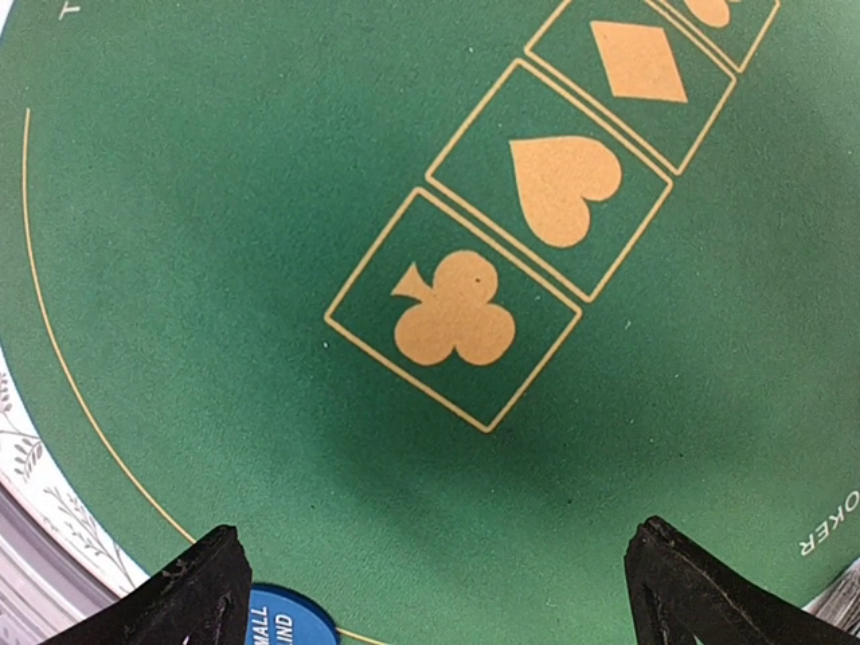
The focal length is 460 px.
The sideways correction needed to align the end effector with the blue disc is 5.3 cm to the left.
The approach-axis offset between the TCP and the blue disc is 1.4 cm.
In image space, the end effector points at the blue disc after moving down.
